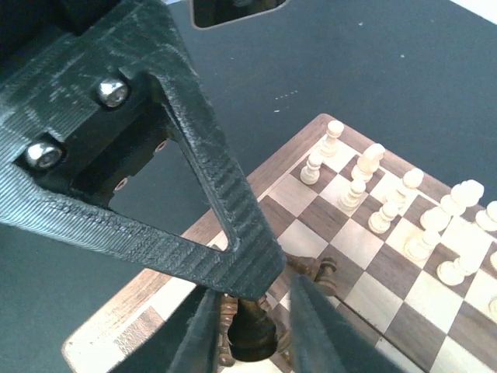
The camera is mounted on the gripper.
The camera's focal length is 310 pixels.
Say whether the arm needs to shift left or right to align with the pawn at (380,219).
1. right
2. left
1
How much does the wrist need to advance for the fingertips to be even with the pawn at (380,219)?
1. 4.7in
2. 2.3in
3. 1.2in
1
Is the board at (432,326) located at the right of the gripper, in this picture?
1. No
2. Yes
2
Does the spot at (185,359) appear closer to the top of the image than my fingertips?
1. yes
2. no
2
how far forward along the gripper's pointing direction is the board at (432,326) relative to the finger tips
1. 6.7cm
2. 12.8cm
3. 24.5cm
1
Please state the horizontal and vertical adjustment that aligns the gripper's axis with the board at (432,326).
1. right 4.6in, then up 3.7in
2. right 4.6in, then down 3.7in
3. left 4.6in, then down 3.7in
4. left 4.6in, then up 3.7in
2
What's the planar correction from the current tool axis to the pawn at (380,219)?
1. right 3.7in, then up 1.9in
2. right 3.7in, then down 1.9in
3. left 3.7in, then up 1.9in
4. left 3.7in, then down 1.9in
2
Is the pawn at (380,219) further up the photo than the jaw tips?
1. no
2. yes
2
